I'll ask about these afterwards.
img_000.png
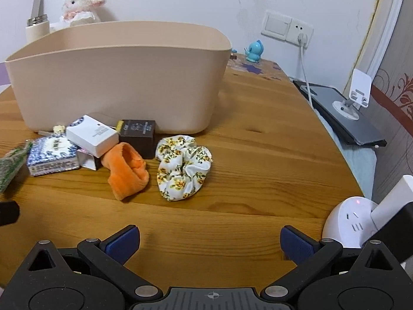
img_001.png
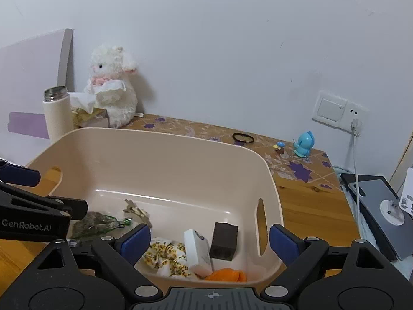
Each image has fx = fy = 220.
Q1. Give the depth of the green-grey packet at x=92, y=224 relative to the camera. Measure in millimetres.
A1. approximately 259 millimeters

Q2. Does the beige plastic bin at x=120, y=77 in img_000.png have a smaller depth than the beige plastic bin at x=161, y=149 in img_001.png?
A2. yes

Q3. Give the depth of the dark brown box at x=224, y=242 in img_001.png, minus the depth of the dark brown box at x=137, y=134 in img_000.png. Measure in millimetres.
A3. 58 millimeters

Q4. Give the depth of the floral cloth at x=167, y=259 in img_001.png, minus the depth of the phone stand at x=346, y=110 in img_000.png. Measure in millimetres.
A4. -320 millimeters

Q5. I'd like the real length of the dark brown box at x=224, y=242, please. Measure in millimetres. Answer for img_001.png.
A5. approximately 51 millimeters

